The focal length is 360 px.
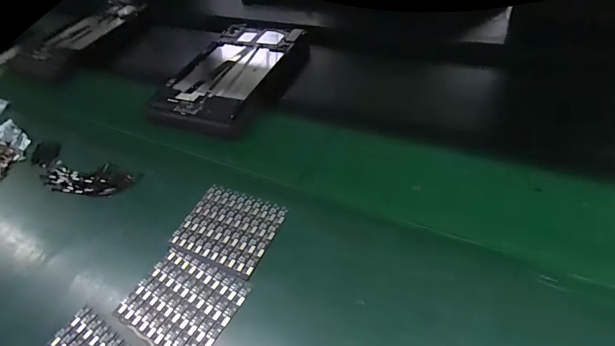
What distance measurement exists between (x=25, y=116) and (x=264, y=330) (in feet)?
2.13

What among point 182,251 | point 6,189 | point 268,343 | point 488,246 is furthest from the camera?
point 6,189

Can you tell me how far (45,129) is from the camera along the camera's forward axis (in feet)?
1.94

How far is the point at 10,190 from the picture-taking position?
0.54 meters

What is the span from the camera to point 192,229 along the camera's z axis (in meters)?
0.38

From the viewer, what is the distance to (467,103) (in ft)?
2.37

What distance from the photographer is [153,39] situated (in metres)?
0.77

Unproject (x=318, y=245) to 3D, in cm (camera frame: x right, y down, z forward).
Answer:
(1.0, 6.7, 33.3)

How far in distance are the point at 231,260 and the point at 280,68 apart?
0.33 m

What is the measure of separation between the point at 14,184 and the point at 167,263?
0.37 metres

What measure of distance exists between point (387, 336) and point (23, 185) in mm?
566

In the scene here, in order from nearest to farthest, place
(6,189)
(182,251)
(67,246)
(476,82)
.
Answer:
1. (182,251)
2. (67,246)
3. (6,189)
4. (476,82)

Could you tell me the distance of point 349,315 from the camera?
29.3 centimetres

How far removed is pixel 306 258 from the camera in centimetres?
32.5

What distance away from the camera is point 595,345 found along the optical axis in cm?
26.4

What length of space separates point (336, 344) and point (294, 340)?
0.03m

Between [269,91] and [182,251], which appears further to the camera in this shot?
[269,91]

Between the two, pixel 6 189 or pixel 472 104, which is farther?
pixel 472 104

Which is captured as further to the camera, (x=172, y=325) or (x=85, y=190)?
(x=85, y=190)

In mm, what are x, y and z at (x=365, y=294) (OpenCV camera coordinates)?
(48, 101, 301)

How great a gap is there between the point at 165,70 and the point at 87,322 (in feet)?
1.56

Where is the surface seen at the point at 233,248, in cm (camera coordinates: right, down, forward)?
(-7.2, 7.4, 35.2)

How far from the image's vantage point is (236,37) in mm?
639
